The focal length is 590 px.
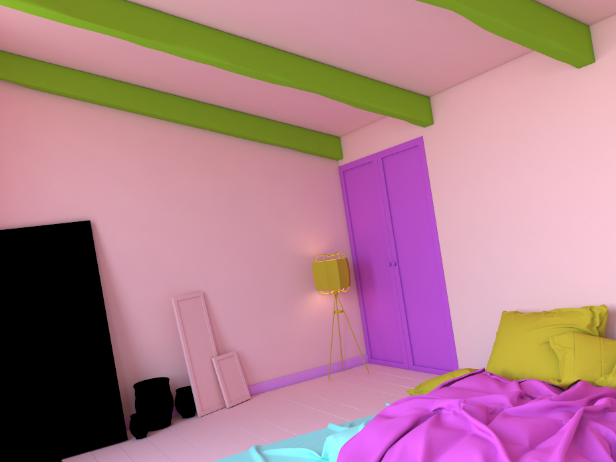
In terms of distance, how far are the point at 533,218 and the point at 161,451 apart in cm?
385

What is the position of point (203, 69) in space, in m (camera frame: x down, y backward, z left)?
(-1.59, -5.83, 1.03)

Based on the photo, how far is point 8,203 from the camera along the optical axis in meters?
5.77

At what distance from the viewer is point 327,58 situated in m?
5.37

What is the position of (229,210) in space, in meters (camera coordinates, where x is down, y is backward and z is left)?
(-0.24, -6.89, 0.92)

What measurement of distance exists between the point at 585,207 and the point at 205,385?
13.5 ft

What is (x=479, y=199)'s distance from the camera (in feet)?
18.5

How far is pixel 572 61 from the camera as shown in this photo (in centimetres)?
449

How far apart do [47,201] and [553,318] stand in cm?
484

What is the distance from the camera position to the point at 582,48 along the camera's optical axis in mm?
4417

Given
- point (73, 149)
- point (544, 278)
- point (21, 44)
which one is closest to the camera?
point (544, 278)

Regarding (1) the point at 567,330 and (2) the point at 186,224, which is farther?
(2) the point at 186,224

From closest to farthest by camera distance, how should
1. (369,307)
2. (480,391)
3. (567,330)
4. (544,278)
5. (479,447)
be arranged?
1. (479,447)
2. (480,391)
3. (567,330)
4. (544,278)
5. (369,307)

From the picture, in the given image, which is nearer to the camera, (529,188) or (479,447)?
(479,447)

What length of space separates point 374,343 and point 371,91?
329 centimetres

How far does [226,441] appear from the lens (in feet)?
17.0

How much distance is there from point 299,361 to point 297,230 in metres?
1.60

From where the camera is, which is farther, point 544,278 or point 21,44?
point 21,44

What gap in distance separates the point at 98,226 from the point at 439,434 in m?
4.20

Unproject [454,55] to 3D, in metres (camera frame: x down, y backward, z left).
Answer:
(-1.52, -5.12, -1.27)

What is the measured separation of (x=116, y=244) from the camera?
623cm

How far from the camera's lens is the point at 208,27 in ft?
16.3

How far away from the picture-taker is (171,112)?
21.4ft
